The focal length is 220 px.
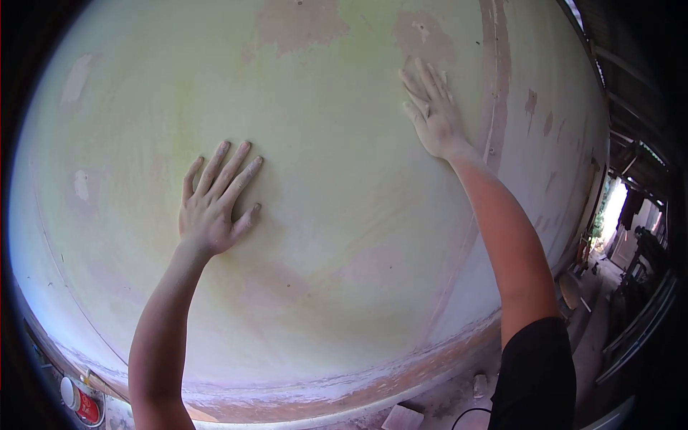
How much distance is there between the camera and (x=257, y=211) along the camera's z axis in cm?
32.1

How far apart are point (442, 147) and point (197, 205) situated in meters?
0.399

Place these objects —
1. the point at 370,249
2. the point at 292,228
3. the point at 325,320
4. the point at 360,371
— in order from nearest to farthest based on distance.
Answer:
the point at 292,228
the point at 370,249
the point at 325,320
the point at 360,371

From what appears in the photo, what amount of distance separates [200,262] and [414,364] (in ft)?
3.512

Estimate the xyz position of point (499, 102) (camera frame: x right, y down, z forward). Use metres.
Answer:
(0.370, -0.292, 0.385)

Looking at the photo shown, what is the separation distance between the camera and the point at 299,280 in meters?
0.419

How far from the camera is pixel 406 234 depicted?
1.500 feet

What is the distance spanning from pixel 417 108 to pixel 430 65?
9.2 cm

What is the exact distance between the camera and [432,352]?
0.914 meters

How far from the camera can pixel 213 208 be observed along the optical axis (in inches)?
10.73

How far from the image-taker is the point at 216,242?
28.5 centimetres

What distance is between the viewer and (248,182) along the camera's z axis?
286 mm

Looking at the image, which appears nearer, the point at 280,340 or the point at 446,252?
the point at 280,340

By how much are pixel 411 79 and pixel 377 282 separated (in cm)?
42.6

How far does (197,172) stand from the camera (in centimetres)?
26.4

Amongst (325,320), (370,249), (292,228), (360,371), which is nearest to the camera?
(292,228)

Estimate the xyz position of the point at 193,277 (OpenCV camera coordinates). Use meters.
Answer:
(-0.226, 0.081, 0.255)

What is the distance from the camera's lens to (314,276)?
0.426 meters

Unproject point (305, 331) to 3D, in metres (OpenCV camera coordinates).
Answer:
(-0.107, 0.276, 0.497)

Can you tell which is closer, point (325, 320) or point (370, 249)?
point (370, 249)

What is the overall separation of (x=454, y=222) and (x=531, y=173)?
48.4 centimetres

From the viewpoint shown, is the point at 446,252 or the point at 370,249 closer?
the point at 370,249

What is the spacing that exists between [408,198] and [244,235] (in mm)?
302
